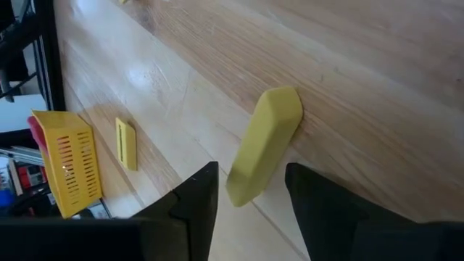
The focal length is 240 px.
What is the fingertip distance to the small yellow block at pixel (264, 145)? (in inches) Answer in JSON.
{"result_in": 0.6}
